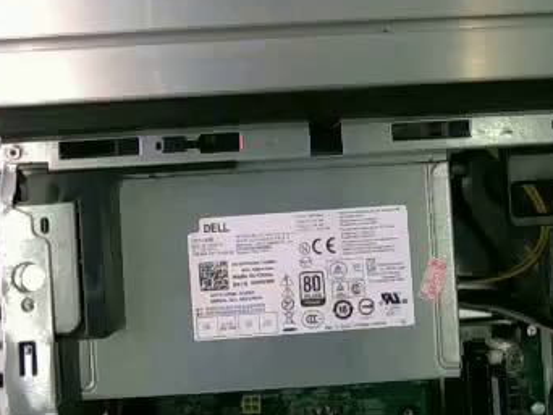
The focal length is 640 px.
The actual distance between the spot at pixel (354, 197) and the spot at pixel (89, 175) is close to 4 in.
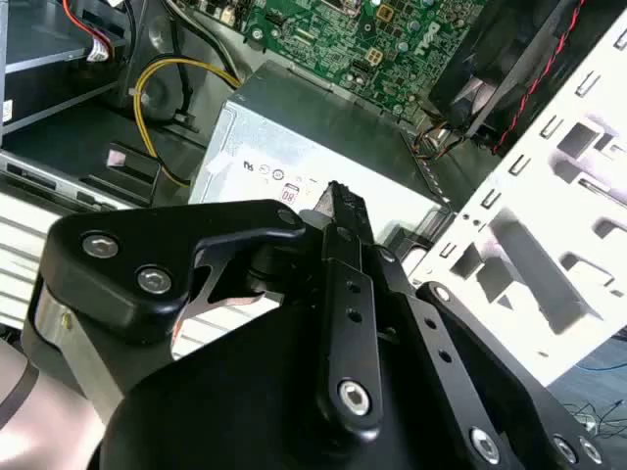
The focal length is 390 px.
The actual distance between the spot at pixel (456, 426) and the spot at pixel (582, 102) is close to 7 in.
